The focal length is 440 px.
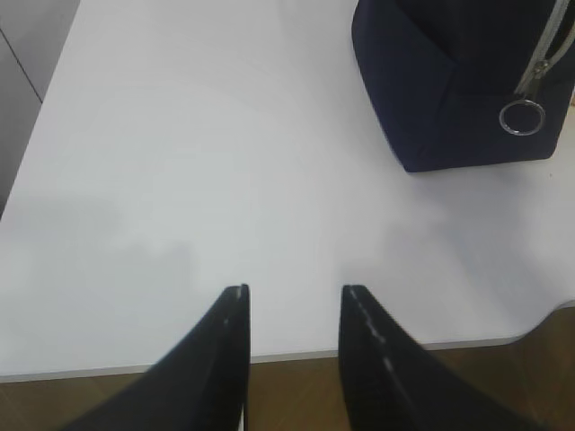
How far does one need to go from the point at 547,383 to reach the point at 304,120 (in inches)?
34.33

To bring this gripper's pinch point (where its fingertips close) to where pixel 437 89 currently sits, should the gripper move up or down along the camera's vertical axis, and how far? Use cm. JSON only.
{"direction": "up", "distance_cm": 11.7}

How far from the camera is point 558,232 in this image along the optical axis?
0.38 metres

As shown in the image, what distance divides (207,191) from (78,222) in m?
0.11

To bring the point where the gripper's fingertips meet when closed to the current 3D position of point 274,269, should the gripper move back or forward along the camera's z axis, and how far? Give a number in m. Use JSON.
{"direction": "forward", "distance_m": 0.231}

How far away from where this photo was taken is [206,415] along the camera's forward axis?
6.5 cm

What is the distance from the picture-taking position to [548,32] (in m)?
0.29

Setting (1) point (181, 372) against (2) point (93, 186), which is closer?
(1) point (181, 372)

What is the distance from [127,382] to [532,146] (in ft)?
1.24

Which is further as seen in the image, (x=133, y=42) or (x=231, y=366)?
(x=133, y=42)

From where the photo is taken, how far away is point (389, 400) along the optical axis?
0.07 meters

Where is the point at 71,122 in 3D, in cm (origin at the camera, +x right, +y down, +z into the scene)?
(-21.6, -7.8, 44.5)

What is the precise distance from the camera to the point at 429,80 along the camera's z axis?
13.57 inches

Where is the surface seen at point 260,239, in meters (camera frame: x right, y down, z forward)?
(-0.022, 0.032, 0.368)

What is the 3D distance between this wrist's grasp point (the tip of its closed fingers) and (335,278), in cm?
23.2

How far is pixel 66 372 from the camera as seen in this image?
30.5 cm

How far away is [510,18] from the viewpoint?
0.29 meters

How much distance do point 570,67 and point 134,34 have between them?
0.45 m

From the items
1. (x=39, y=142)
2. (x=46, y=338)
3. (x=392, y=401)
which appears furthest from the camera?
(x=39, y=142)

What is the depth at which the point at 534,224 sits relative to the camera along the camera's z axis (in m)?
0.38

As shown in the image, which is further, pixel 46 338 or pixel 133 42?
pixel 133 42

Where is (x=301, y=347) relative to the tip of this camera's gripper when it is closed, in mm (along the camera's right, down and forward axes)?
(8, 72, 195)

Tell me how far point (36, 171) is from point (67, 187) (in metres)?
0.04

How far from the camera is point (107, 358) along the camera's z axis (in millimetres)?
310

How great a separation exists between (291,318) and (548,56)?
0.26 meters

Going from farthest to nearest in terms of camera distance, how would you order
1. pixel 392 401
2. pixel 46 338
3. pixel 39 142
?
pixel 39 142, pixel 46 338, pixel 392 401

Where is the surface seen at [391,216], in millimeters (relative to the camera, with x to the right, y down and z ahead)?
(90, 14, 383)
